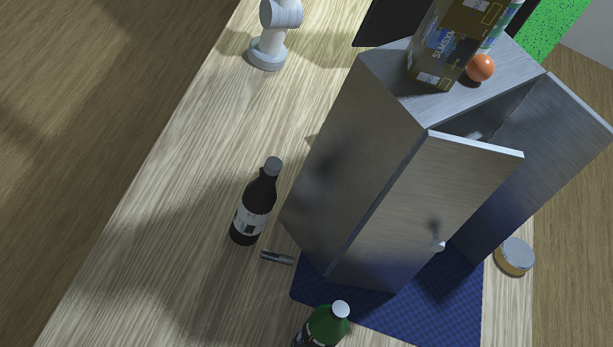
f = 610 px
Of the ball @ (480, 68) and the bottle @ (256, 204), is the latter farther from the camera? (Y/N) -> Y
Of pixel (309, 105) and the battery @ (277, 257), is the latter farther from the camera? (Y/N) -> N
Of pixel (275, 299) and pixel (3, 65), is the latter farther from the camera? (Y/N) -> Y
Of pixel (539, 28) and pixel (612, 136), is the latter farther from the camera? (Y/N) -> N
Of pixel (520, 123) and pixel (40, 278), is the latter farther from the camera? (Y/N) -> Y
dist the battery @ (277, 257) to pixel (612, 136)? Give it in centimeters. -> About 62 cm apart.
